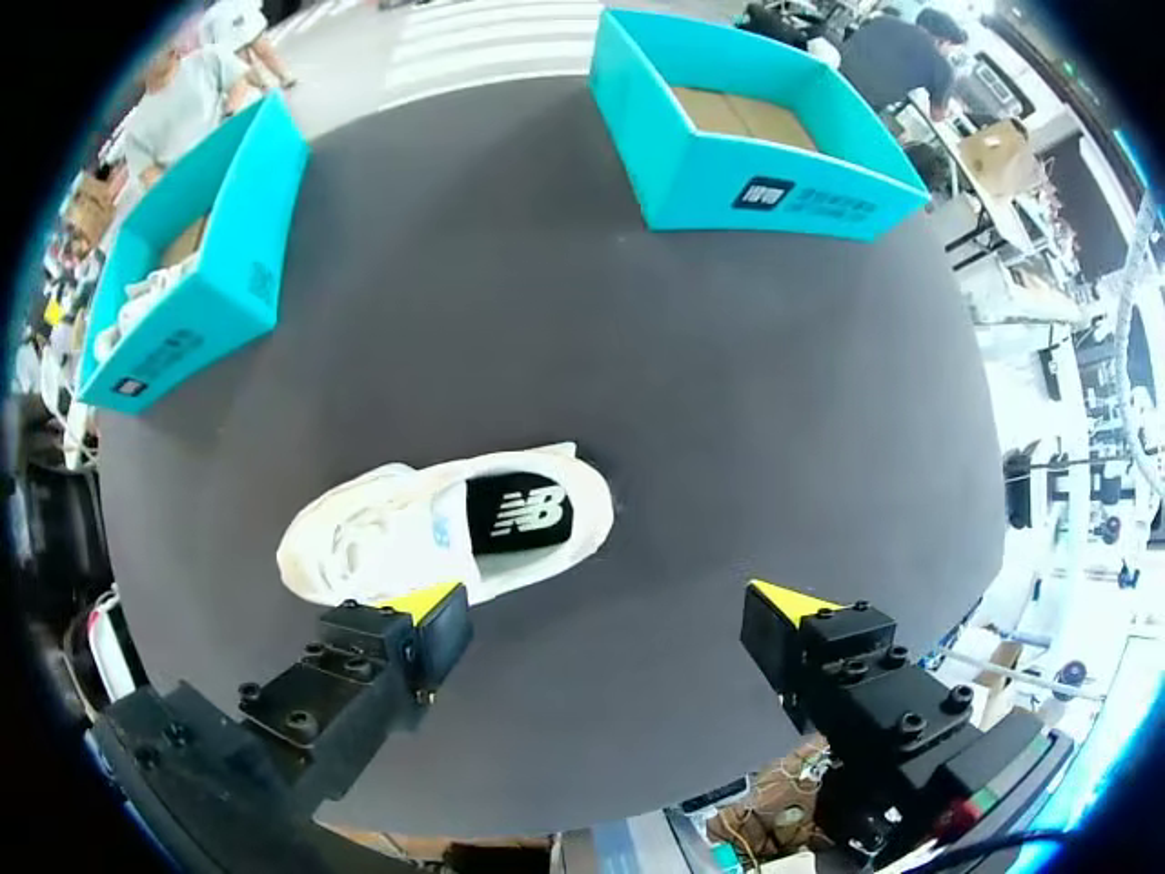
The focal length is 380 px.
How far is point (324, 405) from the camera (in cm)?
28.5
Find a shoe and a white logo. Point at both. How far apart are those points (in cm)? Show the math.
Shoe: at (496, 523), depth ~ 26.9 cm
White logo: at (536, 510), depth ~ 27.3 cm
Offset across the image ~ 3.1 cm
Depth offset = 27.3 - 26.9 = 0.4 cm
Distance = sqrt(offset across the image**2 + depth offset**2) = sqrt(3.1**2 + 0.4**2) = 3.1 cm
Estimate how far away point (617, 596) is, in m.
0.32
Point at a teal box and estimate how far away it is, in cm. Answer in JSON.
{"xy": [698, 181], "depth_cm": 27.0}
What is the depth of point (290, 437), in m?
0.28
